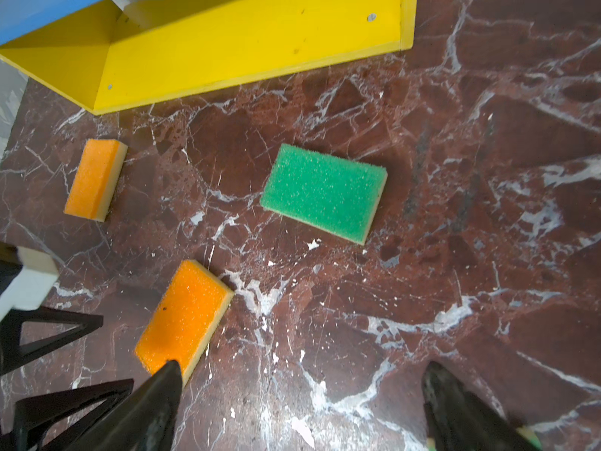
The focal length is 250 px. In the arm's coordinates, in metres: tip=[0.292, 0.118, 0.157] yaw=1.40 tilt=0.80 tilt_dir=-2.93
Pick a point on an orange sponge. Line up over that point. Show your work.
Orange sponge: pixel (197, 298)
Going straight down, the gripper lands at: (359, 331)
Offset right in the picture: about -0.168 m
Offset up in the picture: about 0.026 m
Picture right, in the arm's axes = (cos(yaw), sin(yaw)) = (cos(1.40), sin(1.40)) = (0.170, 0.985)
Picture up, in the arm's axes = (-sin(yaw), cos(yaw)) = (-0.985, 0.170)
Move = offset right * picture right + offset up * picture up = -0.168 * (0.170, 0.985) + 0.026 * (-0.985, 0.170) = (-0.054, -0.161) m
Target = tip + move = (0.292, 0.118) + (-0.054, -0.161) = (0.238, -0.043) m
Distance to move = sqrt((-0.054)^2 + (-0.161)^2) = 0.170 m
Lined up to begin with (within 0.02 m)? 0.170 >= 0.02, so no
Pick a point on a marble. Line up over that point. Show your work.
Marble: pixel (507, 276)
Going straight down, the gripper lands at: (359, 331)
Offset right in the picture: about 0.118 m
Offset up in the picture: about 0.044 m
Picture right, in the arm's axes = (cos(yaw), sin(yaw)) = (cos(1.40), sin(1.40)) = (0.170, 0.985)
Picture up, in the arm's axes = (-sin(yaw), cos(yaw)) = (-0.985, 0.170)
Move = offset right * picture right + offset up * picture up = 0.118 * (0.170, 0.985) + 0.044 * (-0.985, 0.170) = (-0.023, 0.124) m
Target = tip + move = (0.292, 0.118) + (-0.023, 0.124) = (0.269, 0.242) m
Distance to move = sqrt((-0.023)^2 + 0.124^2) = 0.126 m
Lined up to begin with (within 0.02 m)? 0.126 >= 0.02, so no
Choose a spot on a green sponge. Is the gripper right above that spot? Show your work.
Green sponge: pixel (324, 190)
Going straight down, the gripper lands at: (359, 331)
Offset right in the picture: about -0.024 m
Offset up in the picture: about 0.122 m
Picture right, in the arm's axes = (cos(yaw), sin(yaw)) = (cos(1.40), sin(1.40)) = (0.170, 0.985)
Picture up, in the arm's axes = (-sin(yaw), cos(yaw)) = (-0.985, 0.170)
Move = offset right * picture right + offset up * picture up = -0.024 * (0.170, 0.985) + 0.122 * (-0.985, 0.170) = (-0.124, -0.003) m
Target = tip + move = (0.292, 0.118) + (-0.124, -0.003) = (0.168, 0.115) m
Distance to move = sqrt((-0.124)^2 + (-0.003)^2) = 0.124 m
Lined up (within 0.02 m)? 0.124 >= 0.02, so no
